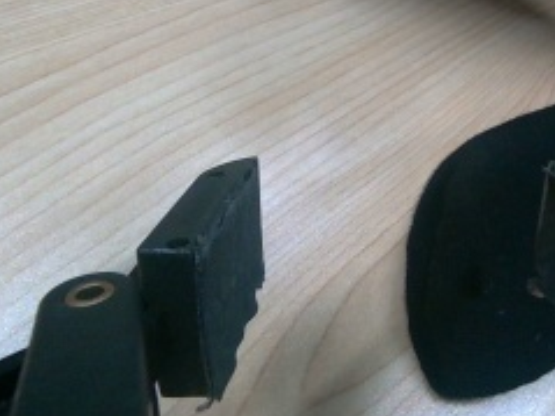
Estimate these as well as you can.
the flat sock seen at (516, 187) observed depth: 6.4 inches.
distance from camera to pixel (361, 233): 5.8 inches.
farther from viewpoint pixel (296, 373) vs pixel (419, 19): Pixel (419, 19).
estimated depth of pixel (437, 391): 4.9 inches.
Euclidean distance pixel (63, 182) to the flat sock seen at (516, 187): 5.5 inches.
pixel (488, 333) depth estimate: 5.2 inches.
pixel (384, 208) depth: 6.1 inches.
